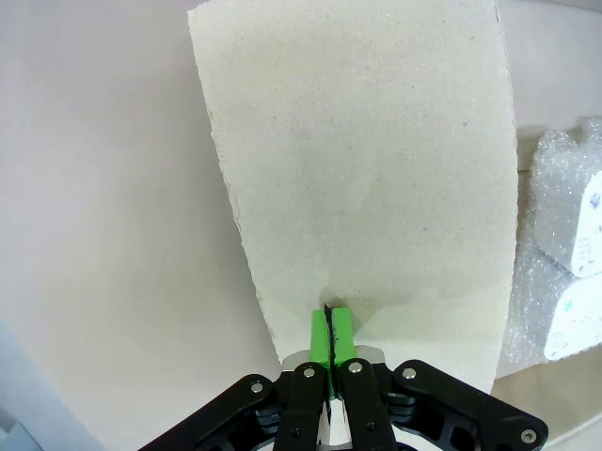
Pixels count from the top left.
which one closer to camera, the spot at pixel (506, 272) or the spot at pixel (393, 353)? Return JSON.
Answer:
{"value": "spot at pixel (506, 272)"}
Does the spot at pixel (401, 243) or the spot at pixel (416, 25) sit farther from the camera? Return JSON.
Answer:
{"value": "spot at pixel (401, 243)"}
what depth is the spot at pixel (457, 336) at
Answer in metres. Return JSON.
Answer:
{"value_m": 0.145}
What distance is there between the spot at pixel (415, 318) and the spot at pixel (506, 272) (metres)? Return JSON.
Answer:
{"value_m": 0.046}
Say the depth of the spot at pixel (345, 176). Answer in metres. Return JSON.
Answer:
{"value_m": 0.125}
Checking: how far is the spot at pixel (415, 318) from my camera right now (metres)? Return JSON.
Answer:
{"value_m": 0.144}
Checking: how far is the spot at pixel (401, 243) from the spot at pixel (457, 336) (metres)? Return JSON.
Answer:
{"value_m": 0.059}
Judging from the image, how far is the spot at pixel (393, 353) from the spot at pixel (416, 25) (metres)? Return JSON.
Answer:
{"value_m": 0.141}
